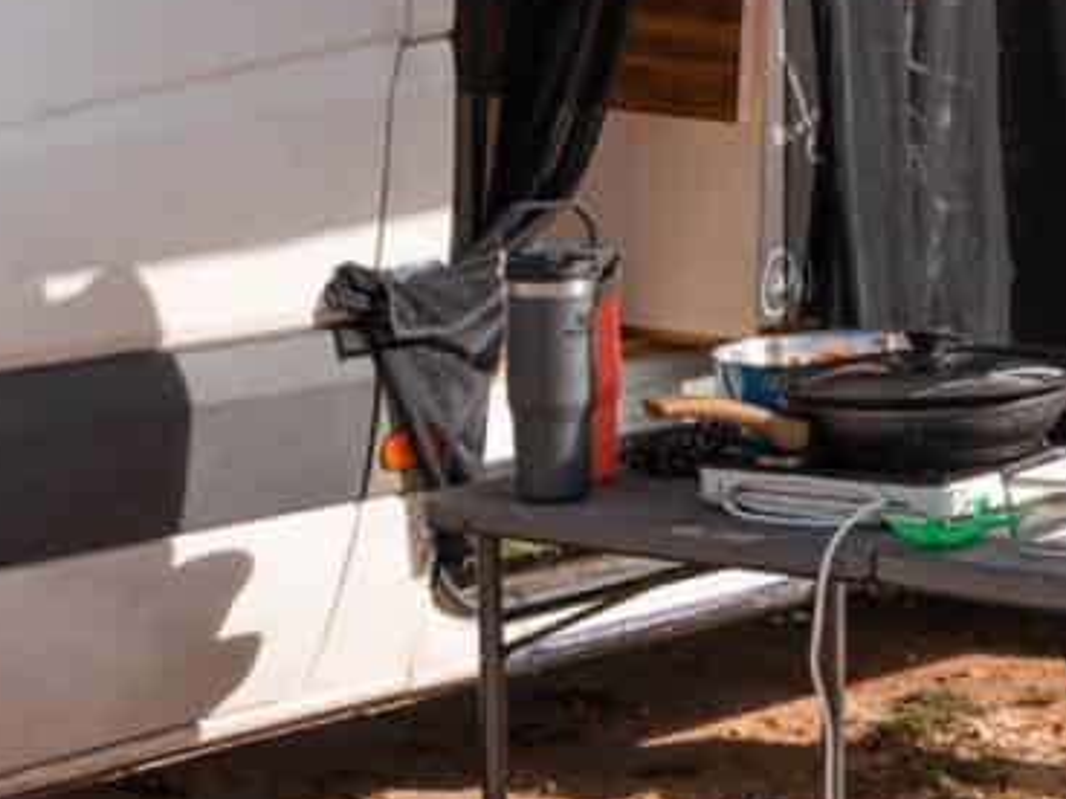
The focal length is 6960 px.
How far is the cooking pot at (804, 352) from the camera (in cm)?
744.7
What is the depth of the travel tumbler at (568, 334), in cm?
726.6
